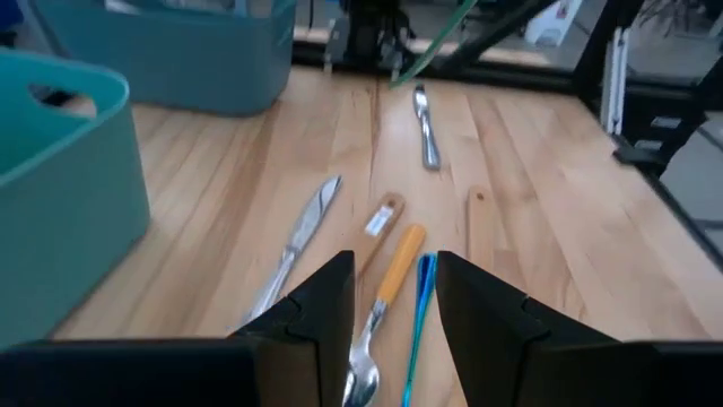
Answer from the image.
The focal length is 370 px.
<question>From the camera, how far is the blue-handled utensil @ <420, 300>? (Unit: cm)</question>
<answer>28.4 cm</answer>
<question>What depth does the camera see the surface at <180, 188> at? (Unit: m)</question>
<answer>0.355 m</answer>
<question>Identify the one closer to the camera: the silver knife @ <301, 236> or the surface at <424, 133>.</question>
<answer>The silver knife @ <301, 236></answer>
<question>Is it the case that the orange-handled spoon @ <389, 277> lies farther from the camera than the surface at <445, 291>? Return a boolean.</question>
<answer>True</answer>
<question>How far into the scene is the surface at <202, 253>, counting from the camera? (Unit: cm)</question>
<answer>29.9 cm</answer>
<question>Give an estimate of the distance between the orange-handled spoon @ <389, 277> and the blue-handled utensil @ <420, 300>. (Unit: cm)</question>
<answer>3.0 cm</answer>
